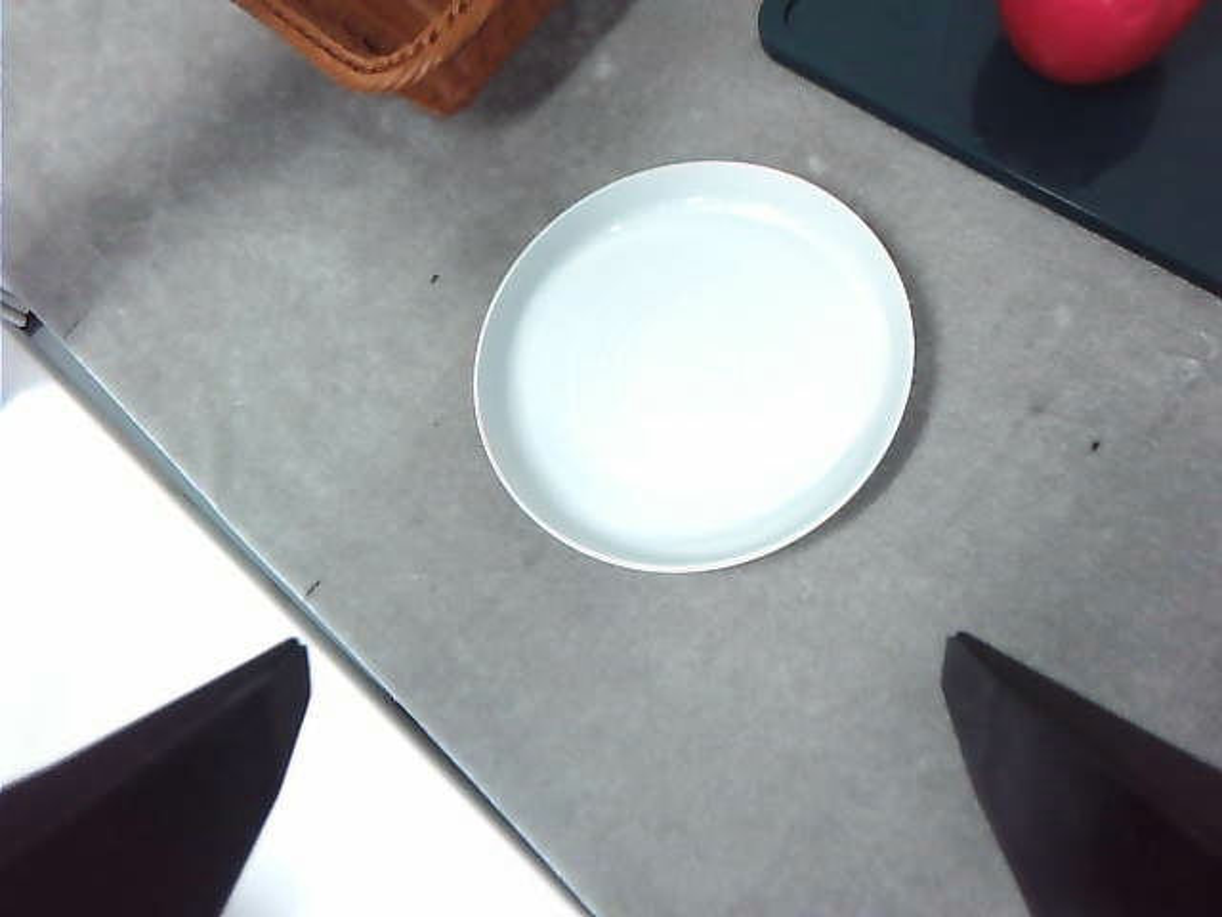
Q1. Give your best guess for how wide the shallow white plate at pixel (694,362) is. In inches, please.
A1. Probably around 7.3 inches.

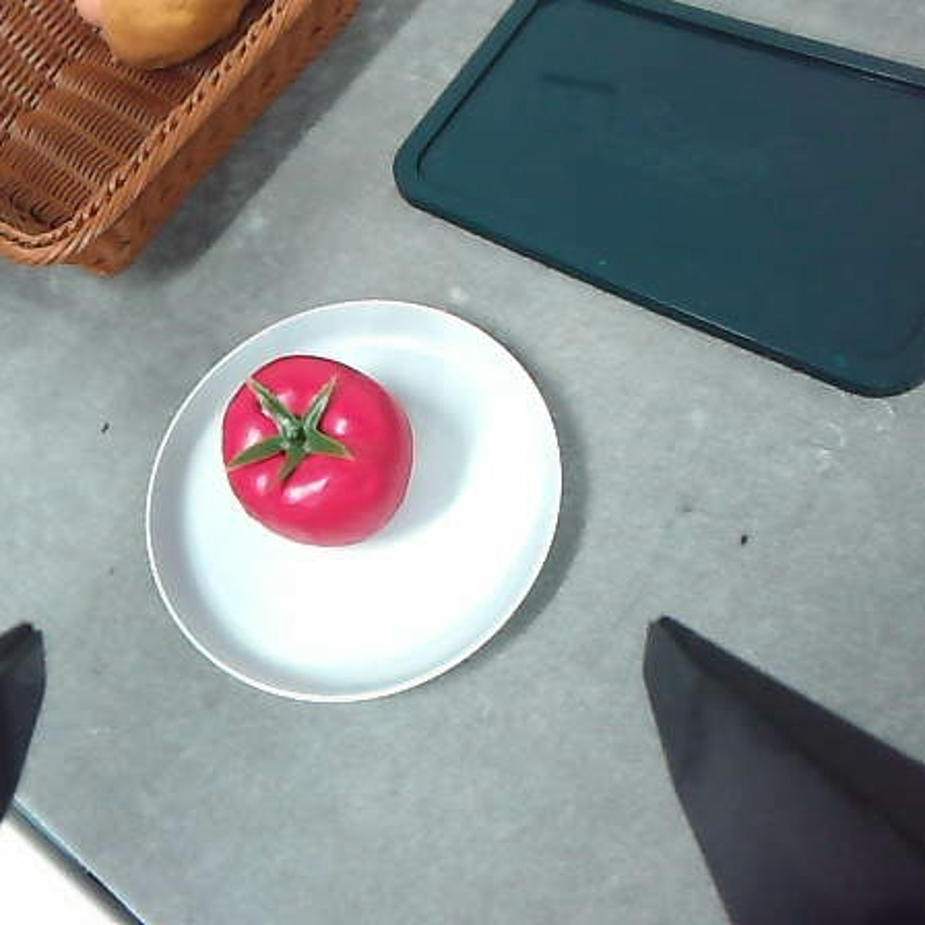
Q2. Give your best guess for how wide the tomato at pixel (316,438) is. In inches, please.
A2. Probably around 3.3 inches.

